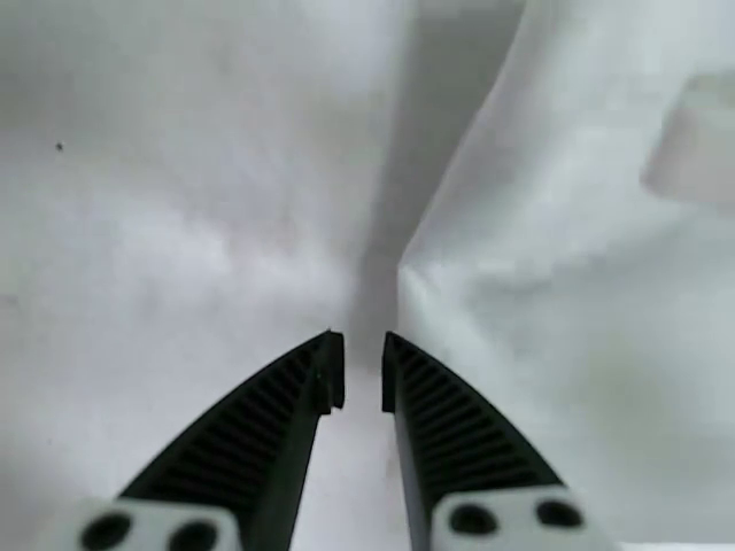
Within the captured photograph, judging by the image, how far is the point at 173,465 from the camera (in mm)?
87

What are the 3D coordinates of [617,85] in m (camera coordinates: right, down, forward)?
(0.053, -0.041, 0.111)

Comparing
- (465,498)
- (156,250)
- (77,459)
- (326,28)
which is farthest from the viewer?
(77,459)

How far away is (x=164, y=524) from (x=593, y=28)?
116mm

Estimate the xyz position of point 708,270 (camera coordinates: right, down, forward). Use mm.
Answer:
(88, -1, 134)

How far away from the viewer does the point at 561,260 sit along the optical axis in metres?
0.133

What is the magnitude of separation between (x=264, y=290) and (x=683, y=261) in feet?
0.365

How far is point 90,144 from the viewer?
125mm

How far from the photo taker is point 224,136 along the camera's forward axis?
0.402 feet

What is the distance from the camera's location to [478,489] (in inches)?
3.23

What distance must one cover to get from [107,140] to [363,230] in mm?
65

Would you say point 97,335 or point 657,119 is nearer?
point 657,119

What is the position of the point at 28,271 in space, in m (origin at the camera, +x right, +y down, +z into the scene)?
(-0.095, -0.001, 0.147)

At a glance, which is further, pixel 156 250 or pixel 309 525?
pixel 309 525

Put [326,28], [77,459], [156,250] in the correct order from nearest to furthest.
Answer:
[326,28]
[156,250]
[77,459]

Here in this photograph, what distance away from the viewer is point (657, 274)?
136 millimetres

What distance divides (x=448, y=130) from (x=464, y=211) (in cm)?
2.0

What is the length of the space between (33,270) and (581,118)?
148mm

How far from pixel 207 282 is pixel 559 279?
0.316 feet

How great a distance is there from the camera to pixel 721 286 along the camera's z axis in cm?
13.6

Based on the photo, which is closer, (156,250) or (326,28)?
(326,28)

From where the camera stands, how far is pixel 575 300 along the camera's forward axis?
5.55 inches

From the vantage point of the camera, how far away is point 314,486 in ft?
0.653
